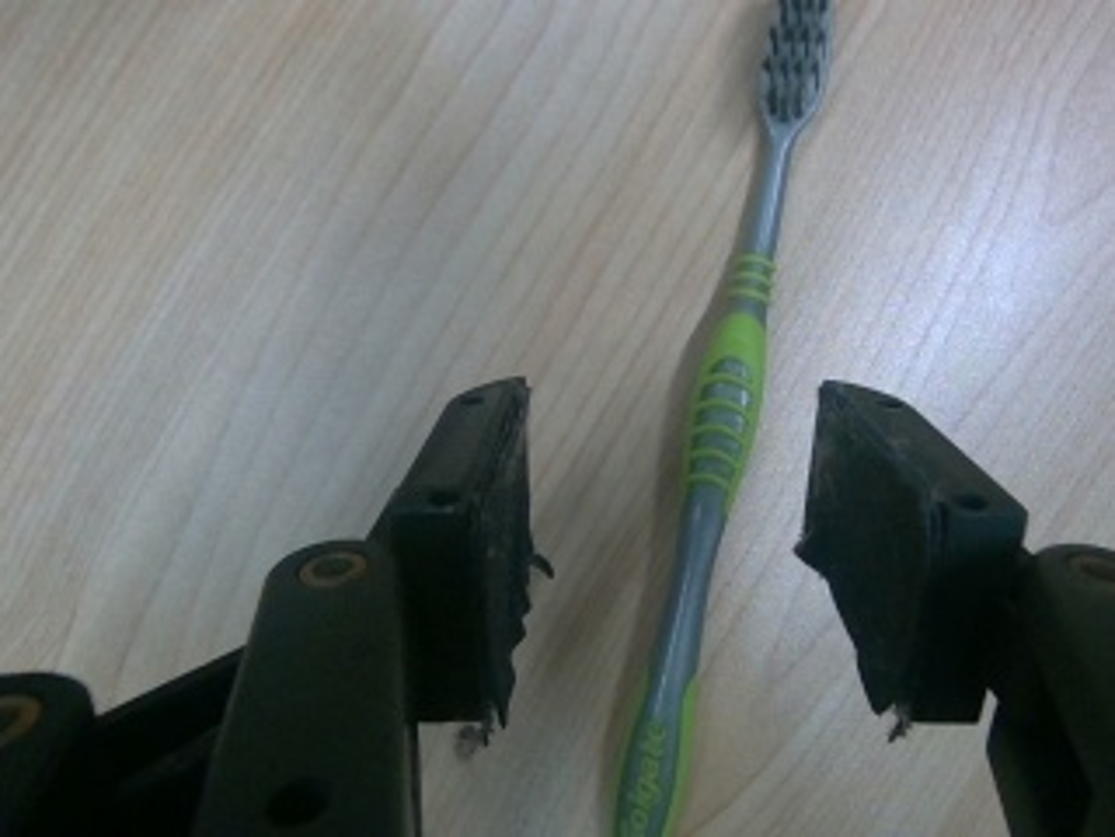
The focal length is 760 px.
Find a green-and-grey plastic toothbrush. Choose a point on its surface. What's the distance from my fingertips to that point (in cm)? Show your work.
Where the fingertips would meet: at (667, 469), depth ≈ 11.4 cm
Green-and-grey plastic toothbrush: at (719, 455), depth ≈ 14.7 cm
Forward = object depth − fingertip depth = 14.7 − 11.4 = 3.3 cm
Right of the fingertips ≈ 1.3 cm
Down from the fingertips ≈ -0.1 cm
Straight-line distance = √(forward² + right² + down²) = √(3.3² + 1.3² + (-0.1)²) = 3.5 cm
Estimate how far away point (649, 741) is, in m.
0.150
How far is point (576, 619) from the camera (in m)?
0.155
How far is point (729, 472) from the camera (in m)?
0.147
